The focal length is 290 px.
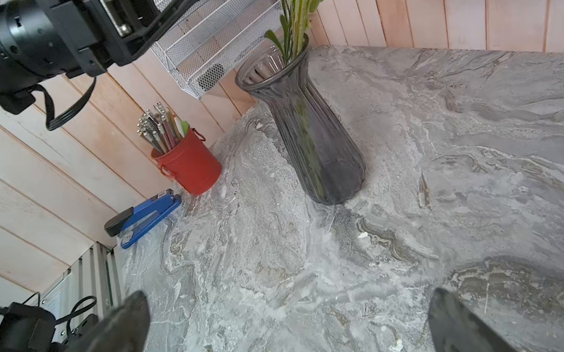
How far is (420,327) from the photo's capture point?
28.8 cm

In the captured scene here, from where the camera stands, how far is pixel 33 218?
25.25 inches

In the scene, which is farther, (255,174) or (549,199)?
(255,174)

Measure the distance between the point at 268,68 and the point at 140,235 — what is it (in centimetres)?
46.7

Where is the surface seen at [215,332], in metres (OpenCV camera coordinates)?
(-0.089, 0.192, 0.406)

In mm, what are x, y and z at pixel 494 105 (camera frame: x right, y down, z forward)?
(304, -94, 387)

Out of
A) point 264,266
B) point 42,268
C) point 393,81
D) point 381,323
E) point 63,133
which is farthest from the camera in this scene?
point 42,268

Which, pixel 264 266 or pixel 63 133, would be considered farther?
pixel 63 133

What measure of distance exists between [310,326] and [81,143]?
0.604 metres

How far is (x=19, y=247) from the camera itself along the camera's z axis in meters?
0.647

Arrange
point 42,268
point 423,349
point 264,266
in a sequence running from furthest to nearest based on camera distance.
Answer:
point 42,268, point 264,266, point 423,349

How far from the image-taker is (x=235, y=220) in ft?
1.708

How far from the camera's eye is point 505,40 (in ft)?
1.415

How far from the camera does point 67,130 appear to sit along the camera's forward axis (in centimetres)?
61.8

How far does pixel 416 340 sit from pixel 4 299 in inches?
32.60

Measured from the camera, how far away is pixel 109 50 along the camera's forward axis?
20.3 centimetres

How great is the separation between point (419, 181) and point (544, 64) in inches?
9.77

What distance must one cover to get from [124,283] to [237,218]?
249 millimetres

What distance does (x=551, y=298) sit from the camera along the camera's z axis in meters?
0.251

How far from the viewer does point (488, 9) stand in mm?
420

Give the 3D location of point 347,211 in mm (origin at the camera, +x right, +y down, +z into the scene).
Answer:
(94, 45, 412)

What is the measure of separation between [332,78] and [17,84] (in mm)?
562
